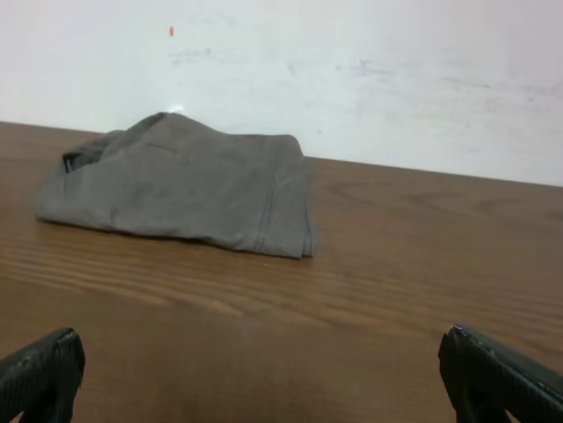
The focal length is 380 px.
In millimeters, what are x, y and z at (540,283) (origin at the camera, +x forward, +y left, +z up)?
(401, -265, -74)

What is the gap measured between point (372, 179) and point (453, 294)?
23.4 cm

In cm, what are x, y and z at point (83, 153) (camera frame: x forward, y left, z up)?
(43.1, 23.0, 6.8)

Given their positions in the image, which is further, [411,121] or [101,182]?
[411,121]

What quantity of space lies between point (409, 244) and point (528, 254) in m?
0.14

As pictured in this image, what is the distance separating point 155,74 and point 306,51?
0.22 meters

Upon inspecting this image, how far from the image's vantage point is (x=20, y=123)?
60.4cm

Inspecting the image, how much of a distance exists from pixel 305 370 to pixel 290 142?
341 mm

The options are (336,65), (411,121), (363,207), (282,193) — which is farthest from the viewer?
(411,121)

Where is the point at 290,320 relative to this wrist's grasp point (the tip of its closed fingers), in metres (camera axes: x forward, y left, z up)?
(0.226, -0.013, -0.057)

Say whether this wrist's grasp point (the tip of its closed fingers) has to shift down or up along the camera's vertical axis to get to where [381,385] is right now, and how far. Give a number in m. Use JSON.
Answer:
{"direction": "down", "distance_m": 0.092}

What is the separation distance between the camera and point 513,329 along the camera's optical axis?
0.34 meters

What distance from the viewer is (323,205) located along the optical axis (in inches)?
19.23

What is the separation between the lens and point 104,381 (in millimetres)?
254

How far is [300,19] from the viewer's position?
50.5cm

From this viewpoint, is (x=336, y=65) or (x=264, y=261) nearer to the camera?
(x=264, y=261)

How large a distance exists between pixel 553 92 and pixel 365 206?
313 mm

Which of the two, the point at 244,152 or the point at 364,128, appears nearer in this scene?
the point at 244,152

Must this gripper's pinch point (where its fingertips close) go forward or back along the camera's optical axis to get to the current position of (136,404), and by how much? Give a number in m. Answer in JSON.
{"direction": "forward", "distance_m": 0.149}

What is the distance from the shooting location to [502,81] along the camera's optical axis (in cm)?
53.6

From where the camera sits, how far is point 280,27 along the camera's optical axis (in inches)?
20.11

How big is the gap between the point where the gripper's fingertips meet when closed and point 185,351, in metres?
0.21

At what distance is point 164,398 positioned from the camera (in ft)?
0.82

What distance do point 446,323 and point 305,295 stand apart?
12.4 centimetres

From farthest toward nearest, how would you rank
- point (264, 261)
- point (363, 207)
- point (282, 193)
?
point (363, 207)
point (282, 193)
point (264, 261)

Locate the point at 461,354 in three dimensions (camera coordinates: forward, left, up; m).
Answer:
(0.089, -0.041, -0.033)

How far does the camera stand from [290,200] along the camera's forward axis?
427mm
